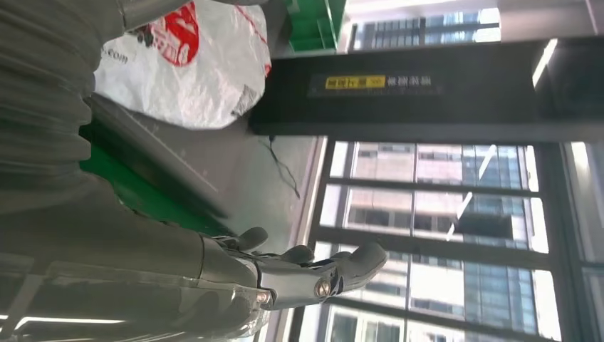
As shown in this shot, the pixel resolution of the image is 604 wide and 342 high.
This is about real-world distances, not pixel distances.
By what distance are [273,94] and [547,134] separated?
0.387m

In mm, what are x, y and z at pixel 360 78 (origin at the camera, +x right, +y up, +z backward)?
(92, 151, -478)

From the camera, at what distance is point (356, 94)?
46.5cm

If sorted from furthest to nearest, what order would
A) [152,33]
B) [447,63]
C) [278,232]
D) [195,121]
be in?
1. [278,232]
2. [447,63]
3. [195,121]
4. [152,33]

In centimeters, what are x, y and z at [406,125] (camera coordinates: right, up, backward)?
(14.5, 6.9, -42.2)

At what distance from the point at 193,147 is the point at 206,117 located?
2.18 inches

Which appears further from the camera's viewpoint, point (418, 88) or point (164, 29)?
point (418, 88)

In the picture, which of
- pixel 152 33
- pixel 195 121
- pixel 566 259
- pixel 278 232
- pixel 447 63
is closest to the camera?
pixel 152 33

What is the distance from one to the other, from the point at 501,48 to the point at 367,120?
0.212 meters

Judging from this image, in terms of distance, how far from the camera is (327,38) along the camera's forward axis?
67.9 cm

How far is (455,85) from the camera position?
1.389 ft

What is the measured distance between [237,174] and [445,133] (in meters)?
0.308

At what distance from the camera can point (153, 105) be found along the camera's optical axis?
0.938 ft

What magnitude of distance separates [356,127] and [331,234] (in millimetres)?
2550

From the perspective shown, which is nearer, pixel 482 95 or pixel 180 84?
pixel 180 84

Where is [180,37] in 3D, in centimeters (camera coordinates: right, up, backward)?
(-10.9, 12.5, -27.7)

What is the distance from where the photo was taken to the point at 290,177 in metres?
0.758

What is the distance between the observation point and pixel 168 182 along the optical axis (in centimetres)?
38.0

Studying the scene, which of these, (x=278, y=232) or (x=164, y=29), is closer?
(x=164, y=29)

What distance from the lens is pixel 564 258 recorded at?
82.80 inches

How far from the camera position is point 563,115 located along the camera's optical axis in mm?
363

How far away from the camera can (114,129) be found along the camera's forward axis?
0.940ft

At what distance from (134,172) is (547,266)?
8.832 feet
